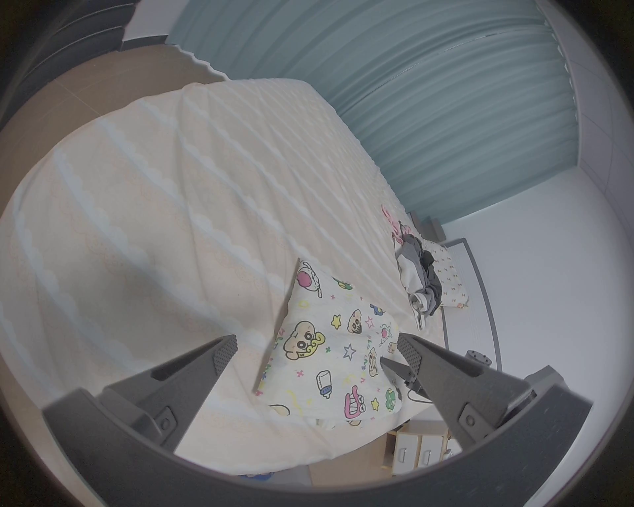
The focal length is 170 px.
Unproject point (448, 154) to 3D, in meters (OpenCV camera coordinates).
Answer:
(1.179, -0.877, 1.148)

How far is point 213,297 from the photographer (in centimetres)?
15.6

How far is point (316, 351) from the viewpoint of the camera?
0.177 m

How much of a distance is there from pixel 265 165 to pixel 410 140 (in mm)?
1461

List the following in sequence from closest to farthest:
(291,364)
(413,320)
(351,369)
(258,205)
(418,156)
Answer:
(291,364), (351,369), (258,205), (413,320), (418,156)

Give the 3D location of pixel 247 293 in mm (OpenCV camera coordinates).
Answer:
(-79, 46, 187)

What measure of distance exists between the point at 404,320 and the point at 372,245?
0.940 feet

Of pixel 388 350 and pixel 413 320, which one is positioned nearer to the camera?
pixel 388 350

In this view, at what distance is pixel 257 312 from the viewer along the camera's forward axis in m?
0.187

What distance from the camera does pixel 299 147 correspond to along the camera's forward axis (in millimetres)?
400

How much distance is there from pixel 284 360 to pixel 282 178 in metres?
0.294

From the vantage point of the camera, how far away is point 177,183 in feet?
0.519

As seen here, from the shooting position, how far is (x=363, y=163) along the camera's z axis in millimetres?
853

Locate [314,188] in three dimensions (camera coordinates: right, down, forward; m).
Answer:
(-0.003, -0.150, 0.378)

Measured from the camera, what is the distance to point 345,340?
217 millimetres

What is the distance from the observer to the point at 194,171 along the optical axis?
179 mm

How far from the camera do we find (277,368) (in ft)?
0.508

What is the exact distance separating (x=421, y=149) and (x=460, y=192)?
698 mm

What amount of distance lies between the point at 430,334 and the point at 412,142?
1.439m

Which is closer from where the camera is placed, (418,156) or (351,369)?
(351,369)

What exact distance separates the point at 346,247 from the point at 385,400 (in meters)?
0.317

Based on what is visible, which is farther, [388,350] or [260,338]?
[388,350]

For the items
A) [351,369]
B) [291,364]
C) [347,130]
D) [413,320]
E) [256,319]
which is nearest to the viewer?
[291,364]
